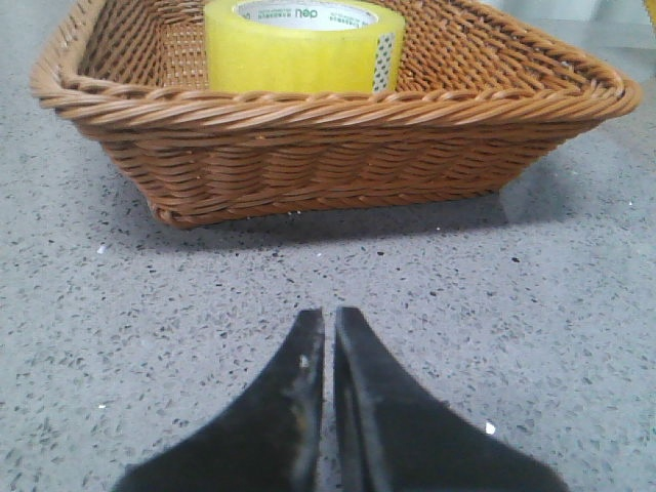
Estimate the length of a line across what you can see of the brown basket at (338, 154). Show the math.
Actual size ~ 21.5 cm
Opposite edges: (58, 113), (625, 113)
Apparent size = 625 - 58 = 567 px
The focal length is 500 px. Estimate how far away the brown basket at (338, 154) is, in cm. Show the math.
Depth = focal length * actual size / apparent size = 500 * 21.5 / 567 = 19.0 cm
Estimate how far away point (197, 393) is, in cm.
16.2
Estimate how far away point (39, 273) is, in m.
0.201
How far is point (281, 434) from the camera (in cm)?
6.3
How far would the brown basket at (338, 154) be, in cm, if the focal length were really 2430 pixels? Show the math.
Depth = focal length * actual size / apparent size = 2430 * 21.5 / 567 = 92.1 cm
